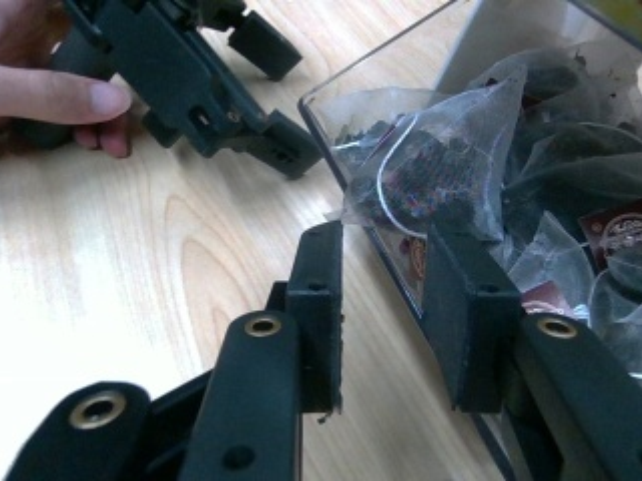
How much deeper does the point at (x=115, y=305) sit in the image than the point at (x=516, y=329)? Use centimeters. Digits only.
11.0
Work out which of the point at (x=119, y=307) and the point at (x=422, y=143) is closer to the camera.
point at (x=422, y=143)
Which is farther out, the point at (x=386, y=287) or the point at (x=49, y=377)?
point at (x=386, y=287)
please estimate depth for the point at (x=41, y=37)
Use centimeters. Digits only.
20.1
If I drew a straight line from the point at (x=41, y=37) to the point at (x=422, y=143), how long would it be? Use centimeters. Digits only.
18.0
